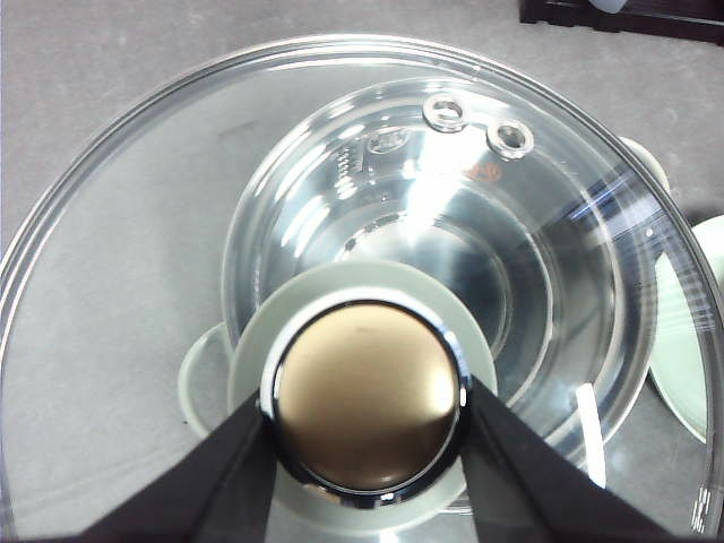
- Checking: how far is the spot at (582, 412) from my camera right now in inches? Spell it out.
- nine inches
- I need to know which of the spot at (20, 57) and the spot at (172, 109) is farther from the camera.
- the spot at (20, 57)
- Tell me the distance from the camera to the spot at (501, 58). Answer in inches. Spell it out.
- nineteen inches
